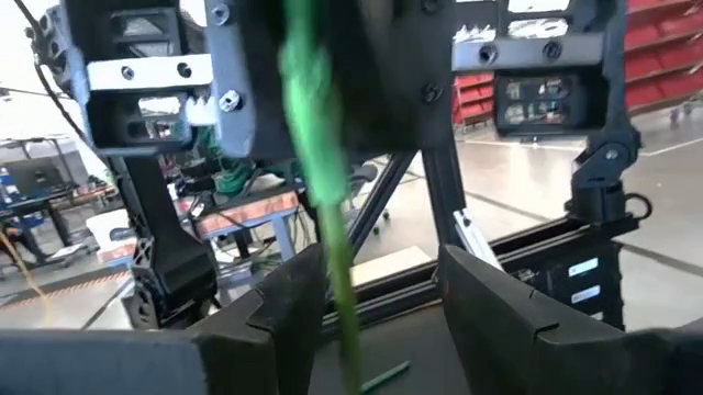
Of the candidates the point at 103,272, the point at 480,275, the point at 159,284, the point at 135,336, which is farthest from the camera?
the point at 103,272

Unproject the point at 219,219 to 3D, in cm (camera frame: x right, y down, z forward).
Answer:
(-53.8, 7.7, 142.0)

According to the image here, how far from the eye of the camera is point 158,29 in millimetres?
115

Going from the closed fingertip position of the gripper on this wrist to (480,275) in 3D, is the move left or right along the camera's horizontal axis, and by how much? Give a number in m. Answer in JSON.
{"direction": "right", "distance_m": 0.019}

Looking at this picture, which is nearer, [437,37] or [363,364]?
[437,37]

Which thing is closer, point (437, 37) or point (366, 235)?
point (437, 37)

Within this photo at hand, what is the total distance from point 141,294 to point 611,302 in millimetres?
622

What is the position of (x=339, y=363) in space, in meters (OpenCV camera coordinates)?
(-0.015, 0.177, 0.386)

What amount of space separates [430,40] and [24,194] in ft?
18.824

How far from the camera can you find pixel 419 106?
0.099 m

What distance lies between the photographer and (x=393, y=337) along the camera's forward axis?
41.1cm

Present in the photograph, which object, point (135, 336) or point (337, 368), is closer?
point (135, 336)

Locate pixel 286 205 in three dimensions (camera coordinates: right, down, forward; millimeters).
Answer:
(-263, 19, 1390)

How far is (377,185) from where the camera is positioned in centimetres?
43.6

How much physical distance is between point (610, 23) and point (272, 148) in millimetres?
118

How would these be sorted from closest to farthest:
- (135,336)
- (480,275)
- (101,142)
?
1. (135,336)
2. (480,275)
3. (101,142)

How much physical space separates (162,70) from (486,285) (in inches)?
4.59

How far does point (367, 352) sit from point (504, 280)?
0.353m

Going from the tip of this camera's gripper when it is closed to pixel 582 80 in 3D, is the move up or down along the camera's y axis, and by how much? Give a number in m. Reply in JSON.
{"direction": "up", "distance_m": 0.061}

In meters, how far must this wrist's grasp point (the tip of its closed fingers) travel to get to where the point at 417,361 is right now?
0.300

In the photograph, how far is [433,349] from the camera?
1.241ft

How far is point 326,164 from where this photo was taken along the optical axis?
0.088 metres

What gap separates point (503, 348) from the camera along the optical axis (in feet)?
0.224

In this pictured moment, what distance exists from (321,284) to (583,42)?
117mm

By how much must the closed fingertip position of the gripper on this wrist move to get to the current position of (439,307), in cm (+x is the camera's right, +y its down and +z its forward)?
(9.9, 11.7, 34.1)

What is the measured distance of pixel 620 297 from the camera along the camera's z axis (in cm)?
51.5

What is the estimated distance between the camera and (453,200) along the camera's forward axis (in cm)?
45.0
